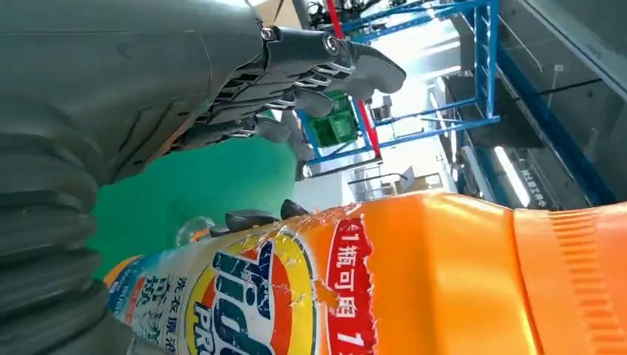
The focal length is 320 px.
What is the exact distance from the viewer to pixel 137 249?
0.395 metres

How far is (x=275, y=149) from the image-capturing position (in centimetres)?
91.8
